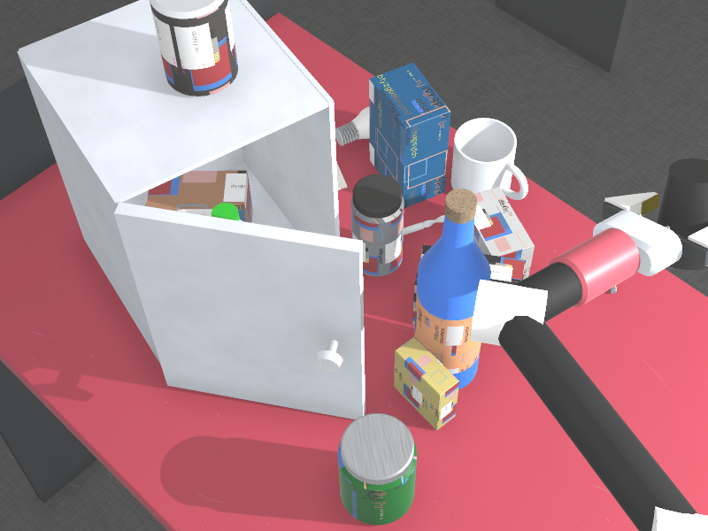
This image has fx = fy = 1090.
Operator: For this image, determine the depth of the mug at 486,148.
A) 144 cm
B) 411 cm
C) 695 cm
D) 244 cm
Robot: A
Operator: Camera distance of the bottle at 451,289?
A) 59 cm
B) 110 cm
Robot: B
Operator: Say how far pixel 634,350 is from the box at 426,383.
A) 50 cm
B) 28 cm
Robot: B
